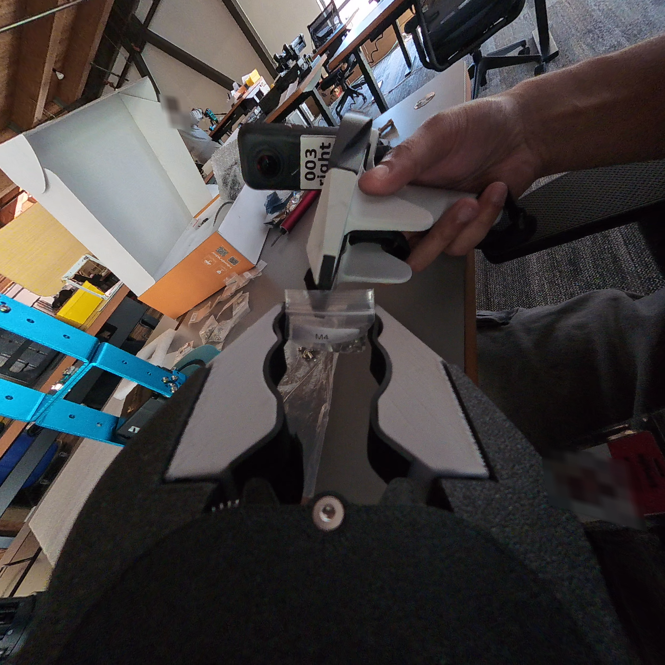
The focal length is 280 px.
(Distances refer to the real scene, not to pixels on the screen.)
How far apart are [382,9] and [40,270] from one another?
223.1cm

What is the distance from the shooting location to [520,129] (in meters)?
0.182

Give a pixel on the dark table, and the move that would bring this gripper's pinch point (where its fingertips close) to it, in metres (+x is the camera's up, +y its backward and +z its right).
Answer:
(424, 309), offset (0.004, -0.072, 0.074)

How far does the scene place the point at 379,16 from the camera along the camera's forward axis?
1627mm

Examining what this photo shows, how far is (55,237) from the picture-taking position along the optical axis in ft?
3.591

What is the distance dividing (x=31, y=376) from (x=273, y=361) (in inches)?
65.85

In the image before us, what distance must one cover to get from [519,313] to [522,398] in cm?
12.3

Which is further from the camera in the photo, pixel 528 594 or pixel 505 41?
pixel 505 41

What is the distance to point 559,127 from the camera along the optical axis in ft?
0.597

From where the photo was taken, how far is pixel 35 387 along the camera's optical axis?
1128 millimetres

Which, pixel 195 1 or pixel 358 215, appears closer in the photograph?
pixel 358 215

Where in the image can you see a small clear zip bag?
(325, 324)

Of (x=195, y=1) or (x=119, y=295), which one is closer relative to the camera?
(x=119, y=295)

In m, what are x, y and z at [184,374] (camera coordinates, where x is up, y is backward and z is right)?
(-0.038, -0.249, -0.132)

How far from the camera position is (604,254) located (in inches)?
33.74

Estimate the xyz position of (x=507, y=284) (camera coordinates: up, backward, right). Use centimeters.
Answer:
(17.5, -102.7, 64.6)

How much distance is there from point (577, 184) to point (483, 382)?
23.0 centimetres

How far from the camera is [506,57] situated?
170.1 cm

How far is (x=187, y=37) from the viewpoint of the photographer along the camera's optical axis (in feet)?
15.827
